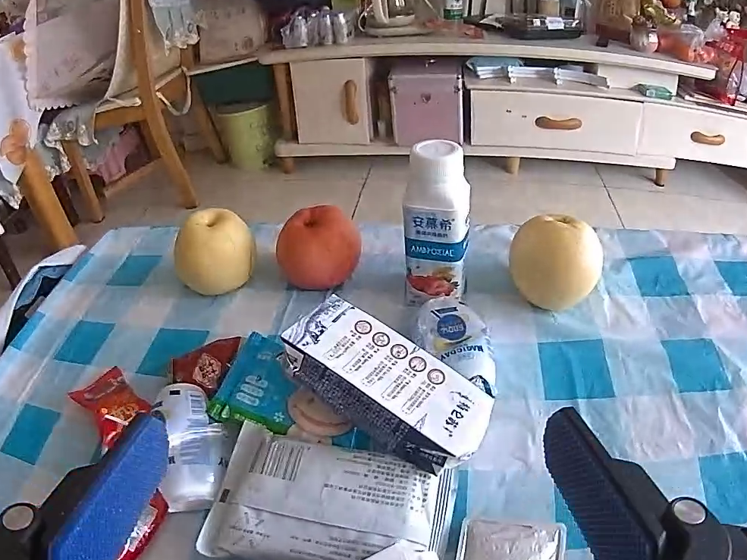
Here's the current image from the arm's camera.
Q1. Turn this picture upside down. Is the red snack wrapper then on the right or left of the red apple?
a: right
b: left
A1. a

Q2. Passing an item from the spot of the red apple to the spot of the yogurt bottle seen at (436, 223), which image direction does it move: right or left?
a: left
b: right
A2. b

Q3. From the viewpoint of someone looking back toward the camera, is the TV cabinet seen at (508, 117) on their right or left?
a: right
b: left
A3. b

Q4. If you rotated this photo by 180 degrees, would the yogurt bottle seen at (436, 223) be the higher of the two, compared with the red snack wrapper?
a: yes
b: no
A4. b

Q5. Scanning this image left to right, as in English, would you reach the red snack wrapper after or before the centre?
a: after
b: before
A5. b

Q6. Suppose a robot must pull the TV cabinet seen at (508, 117), not push it, so it ends up further off-centre in the image. Which side of the TV cabinet seen at (508, 117) should the gripper hold, left or right?
a: left
b: right
A6. b

